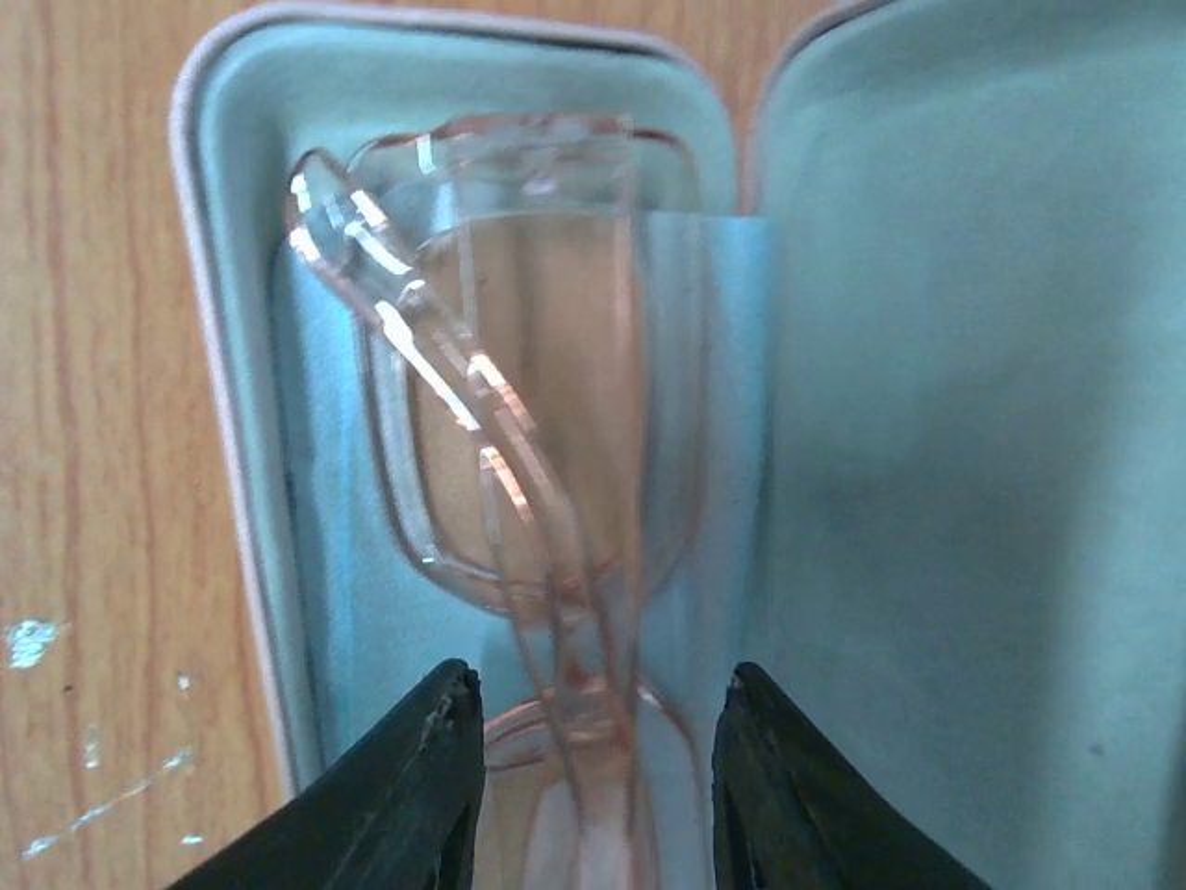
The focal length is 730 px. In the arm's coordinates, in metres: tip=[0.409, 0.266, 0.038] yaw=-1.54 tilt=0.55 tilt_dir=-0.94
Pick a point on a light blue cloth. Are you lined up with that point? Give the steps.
Light blue cloth: pixel (732, 371)
Going straight down, the gripper lands at: (569, 654)
Error right in the picture ≈ 0.021 m
Error up in the picture ≈ 0.040 m
Picture right, in the arm's axes = (cos(yaw), sin(yaw)) = (cos(-1.54), sin(-1.54)) = (0.031, -1.000)
Picture up, in the arm's axes = (-sin(yaw), cos(yaw)) = (1.000, 0.031)
Move = error right · picture right + error up · picture up = 0.021 · (0.031, -1.000) + 0.040 · (1.000, 0.031) = (0.041, -0.020) m
Goal = tip + move = (0.409, 0.266) + (0.041, -0.020) = (0.450, 0.246) m
Distance to move = √(0.041² + (-0.020)²) = 0.046 m
Lined up (within 0.02 m)? 0.046 ≥ 0.02, so no
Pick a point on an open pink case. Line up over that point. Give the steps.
Open pink case: pixel (251, 371)
Going straight down, the gripper lands at: (569, 654)
Error right in the picture ≈ -0.038 m
Error up in the picture ≈ 0.042 m
Picture right, in the arm's axes = (cos(yaw), sin(yaw)) = (cos(-1.54), sin(-1.54)) = (0.031, -1.000)
Picture up, in the arm's axes = (-sin(yaw), cos(yaw)) = (1.000, 0.031)
Move = error right · picture right + error up · picture up = -0.038 · (0.031, -1.000) + 0.042 · (1.000, 0.031) = (0.041, 0.039) m
Goal = tip + move = (0.409, 0.266) + (0.041, 0.039) = (0.450, 0.305) m
Distance to move = √(0.041² + 0.039²) = 0.057 m
Lined up already (within 0.02 m)? 0.057 ≥ 0.02, so no
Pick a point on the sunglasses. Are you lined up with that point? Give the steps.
Sunglasses: pixel (529, 464)
Going straight down, the gripper lands at: (569, 654)
Error right in the picture ≈ -0.004 m
Error up in the picture ≈ 0.027 m
Picture right, in the arm's axes = (cos(yaw), sin(yaw)) = (cos(-1.54), sin(-1.54)) = (0.031, -1.000)
Picture up, in the arm's axes = (-sin(yaw), cos(yaw)) = (1.000, 0.031)
Move = error right · picture right + error up · picture up = -0.004 · (0.031, -1.000) + 0.027 · (1.000, 0.031) = (0.027, 0.005) m
Goal = tip + move = (0.409, 0.266) + (0.027, 0.005) = (0.436, 0.271) m
Distance to move = √(0.027² + 0.005²) = 0.027 m
Lined up (within 0.02 m)? 0.027 ≥ 0.02, so no
